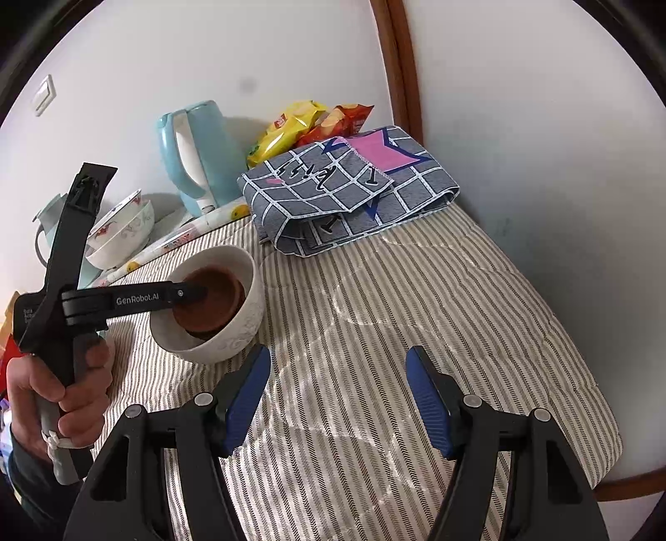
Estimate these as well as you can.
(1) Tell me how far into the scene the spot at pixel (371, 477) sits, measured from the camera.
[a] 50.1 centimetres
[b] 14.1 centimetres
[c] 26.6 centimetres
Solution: b
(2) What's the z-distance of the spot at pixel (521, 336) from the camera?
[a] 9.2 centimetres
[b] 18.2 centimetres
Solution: b
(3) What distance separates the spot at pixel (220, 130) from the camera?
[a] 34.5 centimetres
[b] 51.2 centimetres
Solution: a
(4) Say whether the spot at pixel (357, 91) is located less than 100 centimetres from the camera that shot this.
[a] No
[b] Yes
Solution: b
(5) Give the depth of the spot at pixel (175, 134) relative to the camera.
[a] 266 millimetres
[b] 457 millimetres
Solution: a
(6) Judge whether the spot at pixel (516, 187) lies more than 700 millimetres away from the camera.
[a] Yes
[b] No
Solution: b
